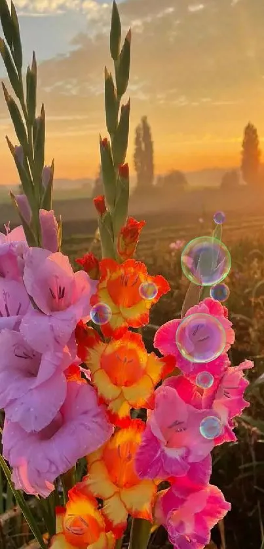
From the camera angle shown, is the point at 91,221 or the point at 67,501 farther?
the point at 91,221

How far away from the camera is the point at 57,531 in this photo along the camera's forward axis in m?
0.53

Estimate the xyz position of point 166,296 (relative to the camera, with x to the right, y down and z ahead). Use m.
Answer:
(0.12, 0.07, 2.02)

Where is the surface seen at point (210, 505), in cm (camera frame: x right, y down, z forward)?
(7, 19, 51)

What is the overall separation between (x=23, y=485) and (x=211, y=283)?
0.76 feet

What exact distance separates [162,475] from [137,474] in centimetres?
2

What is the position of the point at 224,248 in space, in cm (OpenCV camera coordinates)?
(9, -2, 56)

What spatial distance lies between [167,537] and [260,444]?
343 millimetres

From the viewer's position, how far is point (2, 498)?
1.01m

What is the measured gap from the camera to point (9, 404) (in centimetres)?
47

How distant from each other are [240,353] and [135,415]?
25.8 inches

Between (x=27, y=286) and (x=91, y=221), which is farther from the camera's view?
(x=91, y=221)

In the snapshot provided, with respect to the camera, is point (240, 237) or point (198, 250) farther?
point (240, 237)

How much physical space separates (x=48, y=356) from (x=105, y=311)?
58 mm

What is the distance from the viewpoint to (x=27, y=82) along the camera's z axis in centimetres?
51

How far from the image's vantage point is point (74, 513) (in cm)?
51

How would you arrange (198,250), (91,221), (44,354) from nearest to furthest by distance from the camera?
1. (44,354)
2. (198,250)
3. (91,221)

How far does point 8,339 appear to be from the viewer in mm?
475

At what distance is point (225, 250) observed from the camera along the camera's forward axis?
0.56 metres

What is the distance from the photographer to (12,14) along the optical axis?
0.51 meters

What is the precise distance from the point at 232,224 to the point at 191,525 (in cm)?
358

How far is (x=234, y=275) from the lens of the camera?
82.2 inches

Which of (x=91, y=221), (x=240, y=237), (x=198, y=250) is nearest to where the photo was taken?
(x=198, y=250)
